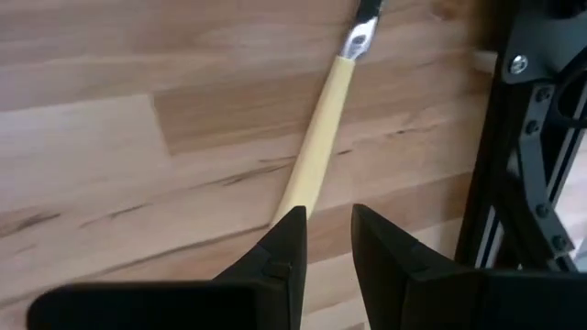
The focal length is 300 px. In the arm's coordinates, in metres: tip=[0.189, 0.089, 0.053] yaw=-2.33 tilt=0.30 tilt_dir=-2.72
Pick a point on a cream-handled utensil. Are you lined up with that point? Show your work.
Cream-handled utensil: pixel (315, 150)
Spot straight below the gripper: (287, 148)
Error right in the picture ≈ 0.014 m
Error up in the picture ≈ 0.000 m
Picture right, in the arm's axes = (cos(yaw), sin(yaw)) = (cos(-2.33), sin(-2.33)) = (-0.688, -0.725)
Picture up, in the arm's axes = (-sin(yaw), cos(yaw)) = (0.725, -0.688)
Move = error right × picture right + error up × picture up = 0.014 × (-0.688, -0.725) + 0.000 × (0.725, -0.688) = (-0.010, -0.010) m
Goal = tip + move = (0.189, 0.089) + (-0.010, -0.010) = (0.179, 0.079) m
Distance to move = √((-0.010)² + (-0.010)²) = 0.014 m
Lined up (within 0.02 m)? 0.014 < 0.02, so yes
